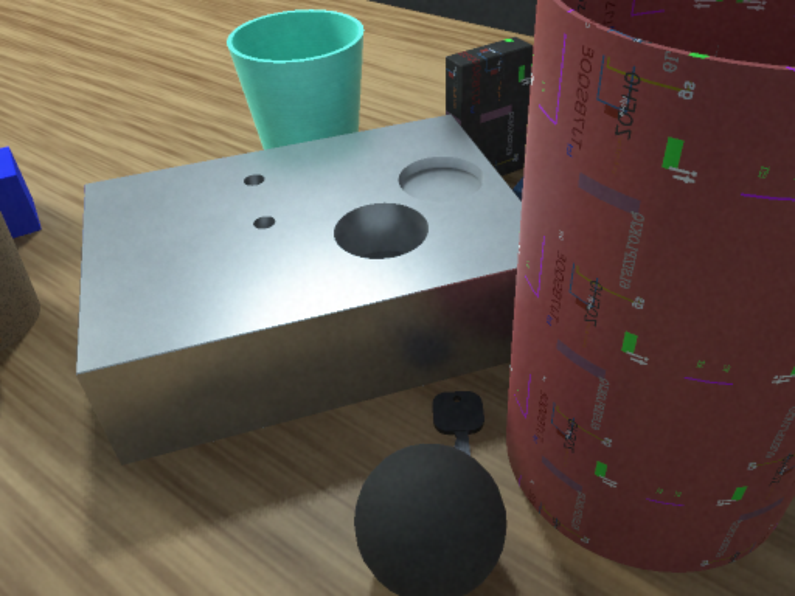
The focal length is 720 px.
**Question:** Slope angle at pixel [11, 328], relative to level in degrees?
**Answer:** 87 deg.

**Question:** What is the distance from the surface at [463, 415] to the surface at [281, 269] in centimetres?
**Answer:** 11 cm.

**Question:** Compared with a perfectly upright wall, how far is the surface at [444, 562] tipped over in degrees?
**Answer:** 28 deg.

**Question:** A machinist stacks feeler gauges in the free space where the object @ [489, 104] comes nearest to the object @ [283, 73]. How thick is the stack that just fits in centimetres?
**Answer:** 5 cm.

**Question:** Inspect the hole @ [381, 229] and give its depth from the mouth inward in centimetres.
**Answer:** 3 cm.

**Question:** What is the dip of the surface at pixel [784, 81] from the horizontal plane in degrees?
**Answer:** 90 deg.

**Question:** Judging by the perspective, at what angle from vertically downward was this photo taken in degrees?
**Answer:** 49 deg.

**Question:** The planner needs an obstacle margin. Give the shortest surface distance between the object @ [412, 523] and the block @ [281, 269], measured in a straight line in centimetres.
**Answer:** 6 cm.

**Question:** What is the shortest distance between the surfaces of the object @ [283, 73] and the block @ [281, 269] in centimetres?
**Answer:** 3 cm.

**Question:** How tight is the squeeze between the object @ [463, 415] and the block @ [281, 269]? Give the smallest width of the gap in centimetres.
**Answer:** 1 cm.

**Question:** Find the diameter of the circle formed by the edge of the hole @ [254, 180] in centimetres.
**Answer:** 1 cm.

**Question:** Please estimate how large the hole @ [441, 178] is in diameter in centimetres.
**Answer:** 5 cm.

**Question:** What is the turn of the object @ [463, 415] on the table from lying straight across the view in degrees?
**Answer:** 90 deg.

